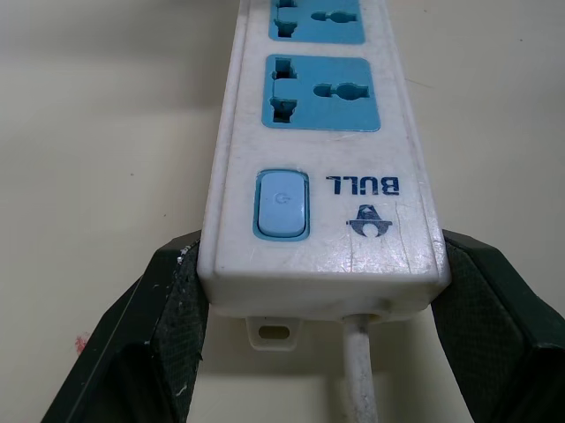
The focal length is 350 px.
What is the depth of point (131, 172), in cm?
12.7
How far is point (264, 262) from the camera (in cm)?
7.4
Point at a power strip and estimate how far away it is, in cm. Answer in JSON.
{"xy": [322, 231], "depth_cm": 7.9}
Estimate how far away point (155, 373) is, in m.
0.061
